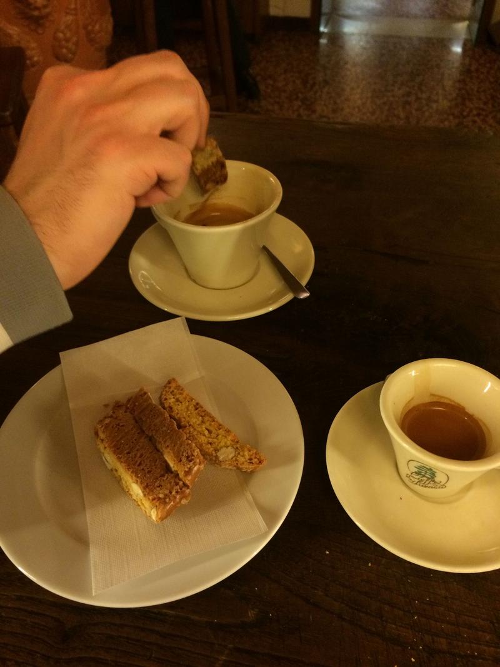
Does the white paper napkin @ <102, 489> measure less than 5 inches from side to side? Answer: yes
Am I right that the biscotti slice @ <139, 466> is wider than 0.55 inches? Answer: yes
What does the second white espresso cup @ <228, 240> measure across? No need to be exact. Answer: 3 inches
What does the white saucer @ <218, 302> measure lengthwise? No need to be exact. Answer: 5 inches
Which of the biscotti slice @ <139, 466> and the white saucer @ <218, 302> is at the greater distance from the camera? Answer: the white saucer
